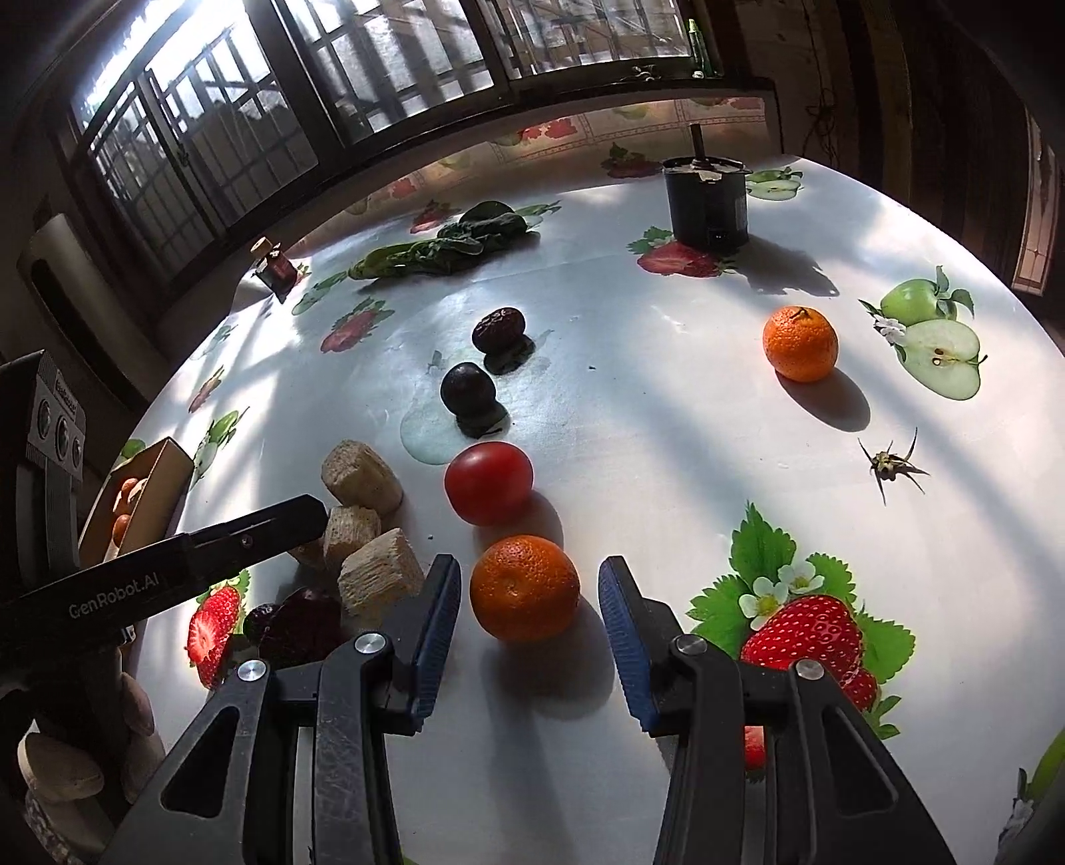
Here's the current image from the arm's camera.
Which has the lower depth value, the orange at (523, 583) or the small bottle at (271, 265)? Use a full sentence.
Of the small bottle at (271, 265) and the orange at (523, 583), the one nearer the lens is the orange.

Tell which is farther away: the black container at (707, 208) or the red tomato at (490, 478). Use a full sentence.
For the black container at (707, 208) versus the red tomato at (490, 478), the deeper object is the black container.

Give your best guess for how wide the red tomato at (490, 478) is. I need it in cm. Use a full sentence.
The width across the red tomato at (490, 478) works out to 3.2 centimeters.

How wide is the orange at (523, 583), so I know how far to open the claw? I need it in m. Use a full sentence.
Edge to edge, the orange at (523, 583) spans 0.032 meters.

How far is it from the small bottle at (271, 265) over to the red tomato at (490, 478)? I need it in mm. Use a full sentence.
Going straight from the small bottle at (271, 265) to the red tomato at (490, 478) covers 631 millimeters.

